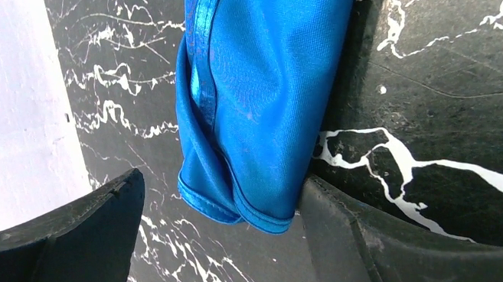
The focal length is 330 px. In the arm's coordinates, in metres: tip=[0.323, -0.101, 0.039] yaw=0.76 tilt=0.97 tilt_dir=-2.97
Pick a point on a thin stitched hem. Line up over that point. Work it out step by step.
Thin stitched hem: pixel (199, 202)
Going straight down, the gripper lands at: (224, 173)
Offset right in the picture ≈ -0.016 m
Offset up in the picture ≈ -0.022 m
Picture right, in the arm's axes = (cos(yaw), sin(yaw)) = (cos(0.76), sin(0.76)) = (0.725, 0.689)
Picture up, in the arm's axes = (-sin(yaw), cos(yaw)) = (-0.689, 0.725)
Move = offset right × picture right + offset up × picture up = -0.016 × (0.725, 0.689) + (-0.022) × (-0.689, 0.725) = (0.004, -0.027) m
Target = tip + move = (0.323, -0.101) + (0.004, -0.027) = (0.327, -0.128) m
Length of the move = √(0.004² + (-0.027)²) = 0.027 m
Lined up to begin with (within 0.02 m)? 0.027 ≥ 0.02, so no
